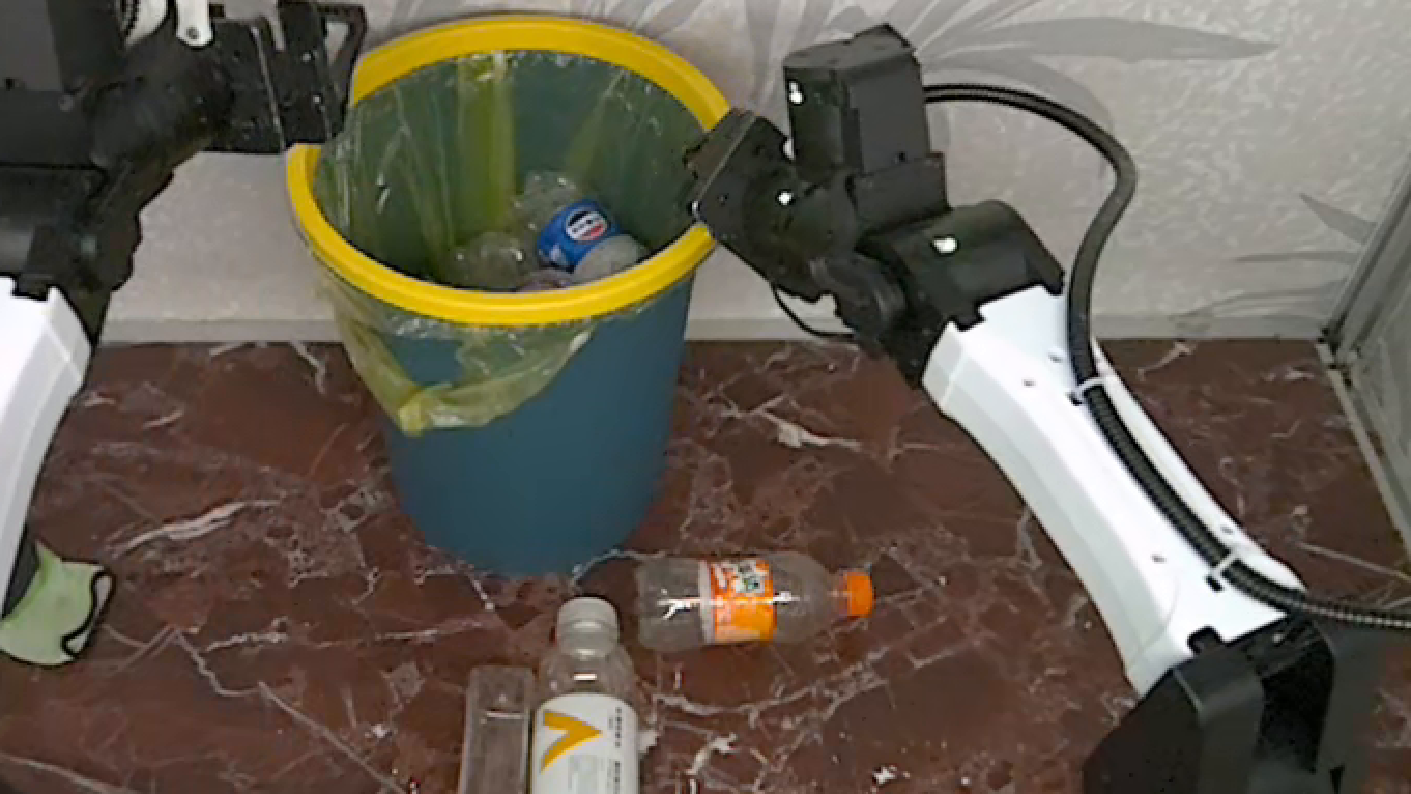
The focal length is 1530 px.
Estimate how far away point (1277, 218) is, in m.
1.22
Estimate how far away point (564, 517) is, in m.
1.12
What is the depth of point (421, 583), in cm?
109.0
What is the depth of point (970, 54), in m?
1.09
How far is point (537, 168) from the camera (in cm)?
104.3
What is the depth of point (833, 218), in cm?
73.0
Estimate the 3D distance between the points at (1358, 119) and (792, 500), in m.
0.51
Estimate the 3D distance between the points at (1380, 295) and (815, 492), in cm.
50.3
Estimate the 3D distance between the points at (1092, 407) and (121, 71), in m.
0.43
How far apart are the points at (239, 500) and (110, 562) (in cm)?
10.3
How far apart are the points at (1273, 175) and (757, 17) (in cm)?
43.8
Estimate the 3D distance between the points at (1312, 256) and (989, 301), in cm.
70.6
